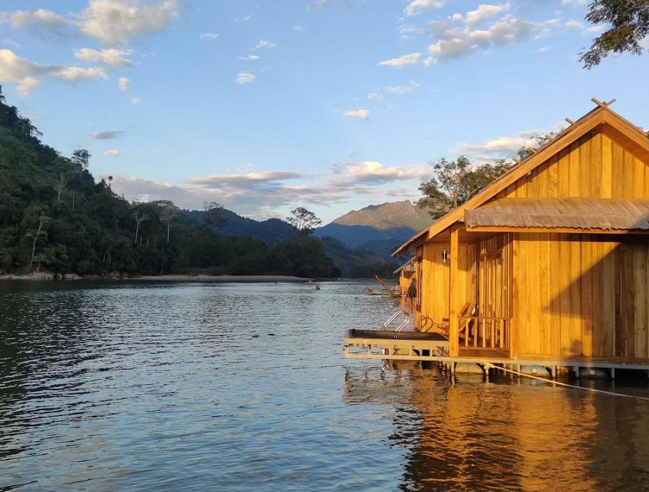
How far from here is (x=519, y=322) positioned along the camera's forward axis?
17.9m

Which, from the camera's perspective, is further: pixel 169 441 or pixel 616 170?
pixel 616 170

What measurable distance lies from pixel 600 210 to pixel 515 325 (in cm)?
419

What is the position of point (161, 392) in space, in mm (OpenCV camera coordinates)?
(-5088, 4552, 17805)

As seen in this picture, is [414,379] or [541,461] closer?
[541,461]

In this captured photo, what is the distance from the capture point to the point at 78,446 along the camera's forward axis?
12.0 meters

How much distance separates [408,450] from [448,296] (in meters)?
9.07

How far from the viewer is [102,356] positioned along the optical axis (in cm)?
2504

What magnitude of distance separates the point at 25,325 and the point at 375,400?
27.7m

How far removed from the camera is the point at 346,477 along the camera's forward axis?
33.6 ft

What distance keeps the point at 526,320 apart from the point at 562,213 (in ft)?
11.0

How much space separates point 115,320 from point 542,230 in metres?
32.7

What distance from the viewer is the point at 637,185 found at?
18.5 m

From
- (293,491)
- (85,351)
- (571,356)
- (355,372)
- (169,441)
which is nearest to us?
(293,491)

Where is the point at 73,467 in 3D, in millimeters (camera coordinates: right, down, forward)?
(-4684, 4134, 10582)

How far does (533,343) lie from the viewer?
17.9m

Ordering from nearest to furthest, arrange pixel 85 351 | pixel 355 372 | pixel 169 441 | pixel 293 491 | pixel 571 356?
pixel 293 491 < pixel 169 441 < pixel 571 356 < pixel 355 372 < pixel 85 351

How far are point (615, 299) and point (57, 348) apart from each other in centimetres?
2385

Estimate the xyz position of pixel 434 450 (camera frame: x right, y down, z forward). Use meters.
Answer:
(2.20, 4.10, 11.76)

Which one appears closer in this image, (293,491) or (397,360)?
(293,491)

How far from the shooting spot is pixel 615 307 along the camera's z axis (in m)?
17.8

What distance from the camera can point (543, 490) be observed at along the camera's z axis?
956 centimetres

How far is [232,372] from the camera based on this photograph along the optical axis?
2158 centimetres
